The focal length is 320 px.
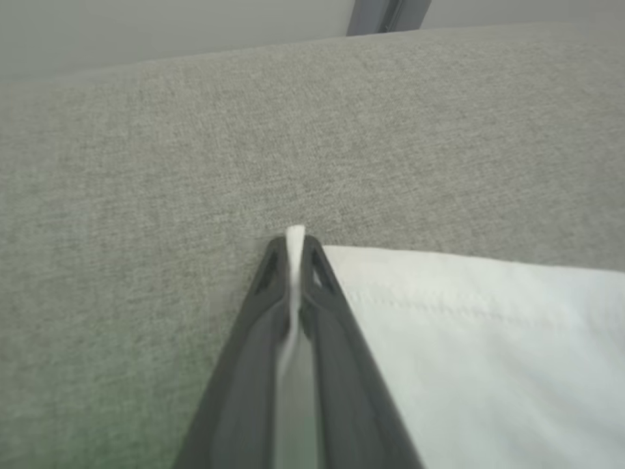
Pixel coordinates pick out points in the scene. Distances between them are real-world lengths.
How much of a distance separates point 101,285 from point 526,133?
15.1 cm

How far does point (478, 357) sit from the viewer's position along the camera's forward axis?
86 mm

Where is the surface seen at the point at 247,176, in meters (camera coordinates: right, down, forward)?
(-0.020, -0.019, 0.102)

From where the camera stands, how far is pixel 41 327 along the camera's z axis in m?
0.08

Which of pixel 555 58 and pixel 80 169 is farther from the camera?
pixel 555 58

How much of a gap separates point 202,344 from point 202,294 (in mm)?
13

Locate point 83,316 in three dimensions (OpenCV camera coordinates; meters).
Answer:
(-0.059, 0.021, 0.080)

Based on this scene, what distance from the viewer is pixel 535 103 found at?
127mm

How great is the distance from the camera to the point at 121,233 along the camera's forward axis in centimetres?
9.0

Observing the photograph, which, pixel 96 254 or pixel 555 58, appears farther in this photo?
pixel 555 58

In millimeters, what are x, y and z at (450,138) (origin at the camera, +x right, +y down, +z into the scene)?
(51, -35, 115)

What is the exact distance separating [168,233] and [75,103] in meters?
0.07

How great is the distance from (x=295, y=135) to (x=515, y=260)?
3.16 inches

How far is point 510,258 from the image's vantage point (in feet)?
0.31

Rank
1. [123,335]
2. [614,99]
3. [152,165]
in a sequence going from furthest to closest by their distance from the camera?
[614,99], [152,165], [123,335]

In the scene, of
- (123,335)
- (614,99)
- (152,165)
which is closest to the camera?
(123,335)

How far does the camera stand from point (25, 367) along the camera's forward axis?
0.245ft

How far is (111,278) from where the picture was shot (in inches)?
3.34

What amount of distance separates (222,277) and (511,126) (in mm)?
119

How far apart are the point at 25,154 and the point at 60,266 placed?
0.05m

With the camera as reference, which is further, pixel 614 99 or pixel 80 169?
pixel 614 99

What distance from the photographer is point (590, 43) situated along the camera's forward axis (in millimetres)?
155

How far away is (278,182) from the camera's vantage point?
10.1 cm
